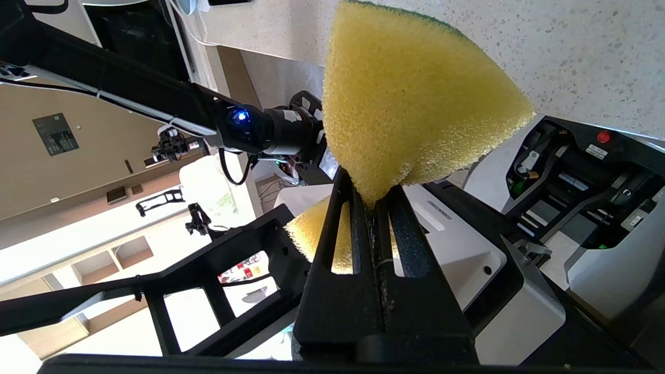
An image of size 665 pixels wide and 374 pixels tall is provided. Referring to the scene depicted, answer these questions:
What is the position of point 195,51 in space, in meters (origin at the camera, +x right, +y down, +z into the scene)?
(-0.525, -0.520, 1.255)

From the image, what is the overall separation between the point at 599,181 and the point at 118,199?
11.353 feet

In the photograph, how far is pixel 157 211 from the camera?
8.411ft

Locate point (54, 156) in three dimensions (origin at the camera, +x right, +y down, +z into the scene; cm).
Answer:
(-229.5, -26.5, 270.6)

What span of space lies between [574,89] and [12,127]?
137.00 inches

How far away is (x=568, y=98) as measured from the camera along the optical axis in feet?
0.847

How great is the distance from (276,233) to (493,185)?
98.3 cm

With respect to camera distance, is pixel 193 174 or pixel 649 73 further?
pixel 193 174

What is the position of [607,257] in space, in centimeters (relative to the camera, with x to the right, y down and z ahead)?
(71.6, 17.9, 86.8)

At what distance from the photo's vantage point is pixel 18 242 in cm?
267.3

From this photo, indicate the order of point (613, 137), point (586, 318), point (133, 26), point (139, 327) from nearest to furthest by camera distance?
point (586, 318) → point (613, 137) → point (133, 26) → point (139, 327)

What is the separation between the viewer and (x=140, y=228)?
3195 millimetres

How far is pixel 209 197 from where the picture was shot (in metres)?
1.766

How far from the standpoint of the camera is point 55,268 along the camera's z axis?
9.569 feet

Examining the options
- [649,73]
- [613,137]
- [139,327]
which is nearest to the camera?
[649,73]

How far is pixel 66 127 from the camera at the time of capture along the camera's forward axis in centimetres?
268.1

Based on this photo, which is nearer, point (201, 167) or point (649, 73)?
point (649, 73)

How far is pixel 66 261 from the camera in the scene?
9.659ft

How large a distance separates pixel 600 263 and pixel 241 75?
128.20 inches

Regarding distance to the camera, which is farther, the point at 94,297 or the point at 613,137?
the point at 613,137

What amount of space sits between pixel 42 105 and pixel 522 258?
336.9cm

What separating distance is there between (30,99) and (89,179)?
2.401ft

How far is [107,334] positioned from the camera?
3304mm
